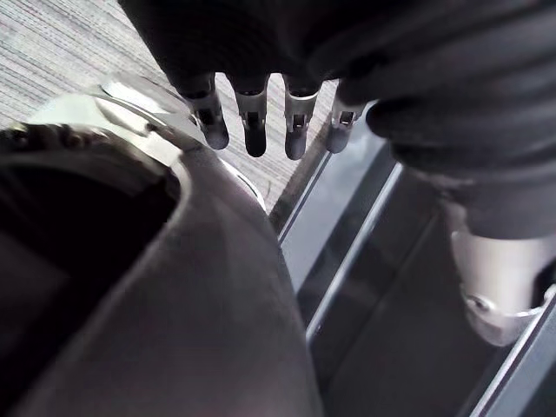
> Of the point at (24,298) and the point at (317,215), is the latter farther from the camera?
Yes.
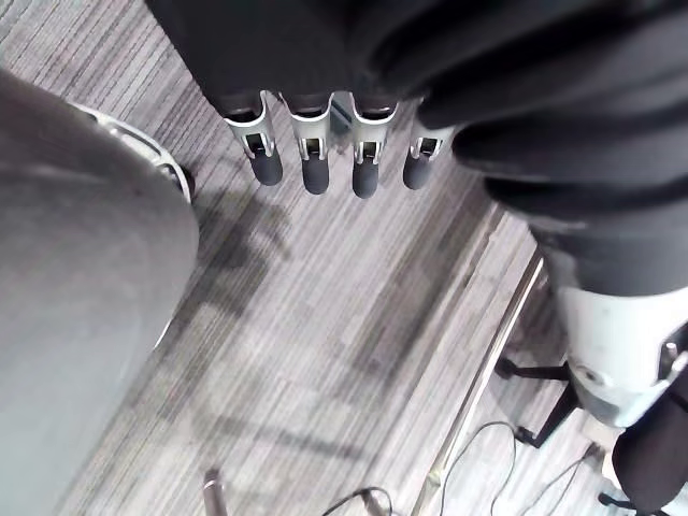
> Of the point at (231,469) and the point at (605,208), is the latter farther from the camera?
No.
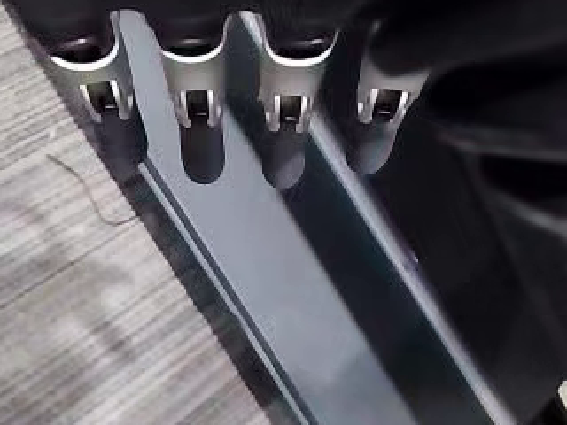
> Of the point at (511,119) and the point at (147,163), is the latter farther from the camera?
Yes.
